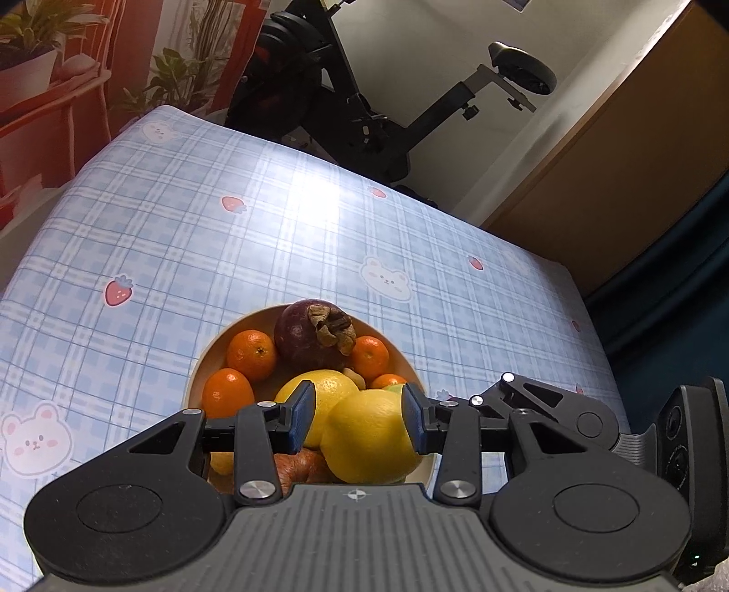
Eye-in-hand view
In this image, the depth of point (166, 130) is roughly 35.7 cm.
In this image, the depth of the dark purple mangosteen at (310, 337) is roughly 23.1 cm.
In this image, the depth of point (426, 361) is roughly 34.2 cm.
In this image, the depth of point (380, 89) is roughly 110.8 cm.
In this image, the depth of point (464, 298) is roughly 43.2 cm.
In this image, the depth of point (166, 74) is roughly 59.9 cm.
